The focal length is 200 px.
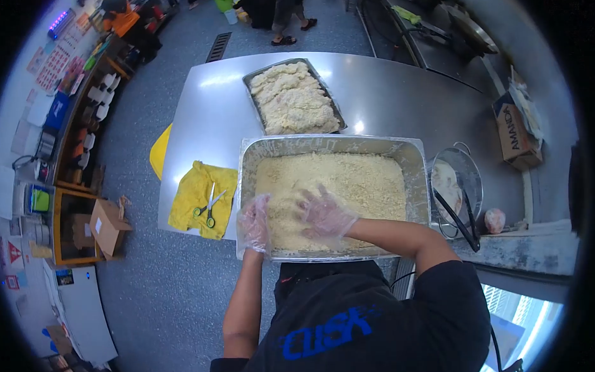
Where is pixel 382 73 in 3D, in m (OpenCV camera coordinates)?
(0.575, -0.741, 1.056)

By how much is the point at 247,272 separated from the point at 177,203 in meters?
0.44

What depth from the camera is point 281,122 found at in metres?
0.58

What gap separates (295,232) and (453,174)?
0.62 m

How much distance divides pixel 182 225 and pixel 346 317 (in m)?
0.64

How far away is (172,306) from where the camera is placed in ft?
4.27

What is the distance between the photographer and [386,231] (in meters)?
0.38

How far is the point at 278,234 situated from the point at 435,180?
0.57 meters

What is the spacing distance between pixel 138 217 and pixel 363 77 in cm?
244.2

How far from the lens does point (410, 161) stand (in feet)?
1.76

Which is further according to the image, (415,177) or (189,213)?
(189,213)

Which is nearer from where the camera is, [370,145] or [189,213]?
[370,145]

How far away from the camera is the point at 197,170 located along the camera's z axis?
63.7cm

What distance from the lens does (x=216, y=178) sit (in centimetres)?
64.1

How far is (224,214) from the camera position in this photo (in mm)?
618

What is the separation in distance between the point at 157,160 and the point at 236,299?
3.425ft

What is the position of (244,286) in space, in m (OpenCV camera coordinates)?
(-0.115, 0.221, 0.379)

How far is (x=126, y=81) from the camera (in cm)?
153.4

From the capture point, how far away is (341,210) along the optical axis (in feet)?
1.57

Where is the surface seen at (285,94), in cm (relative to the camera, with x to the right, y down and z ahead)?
(-3.5, -28.9, 57.2)
